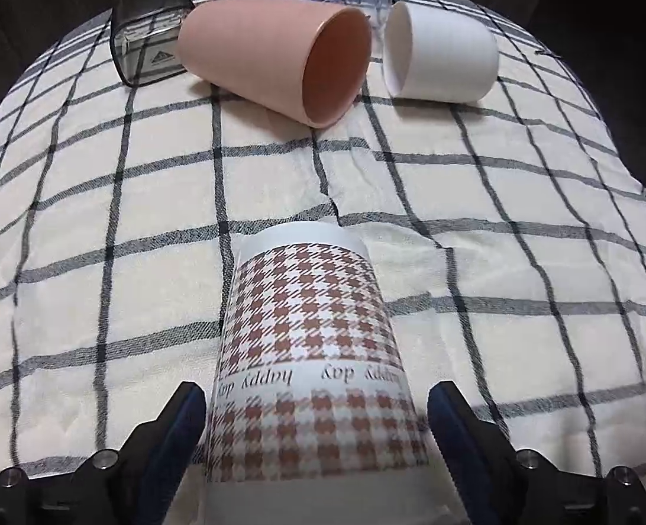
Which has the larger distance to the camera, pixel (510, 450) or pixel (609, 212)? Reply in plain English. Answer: Pixel (609, 212) is the farther one.
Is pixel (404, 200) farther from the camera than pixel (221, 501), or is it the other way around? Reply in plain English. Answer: Probably pixel (404, 200).
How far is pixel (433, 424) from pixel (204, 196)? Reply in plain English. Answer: About 15.1 centimeters.
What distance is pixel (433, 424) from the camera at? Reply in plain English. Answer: Roughly 10.2 centimeters.
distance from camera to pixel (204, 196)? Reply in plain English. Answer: It's about 18.1 centimeters away.
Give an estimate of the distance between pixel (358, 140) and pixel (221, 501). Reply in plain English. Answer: Close to 19.1 centimeters.
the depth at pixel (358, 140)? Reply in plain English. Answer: It's 20.5 centimeters away.
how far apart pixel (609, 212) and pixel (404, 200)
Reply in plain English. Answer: Somewhere around 16.5 centimeters.
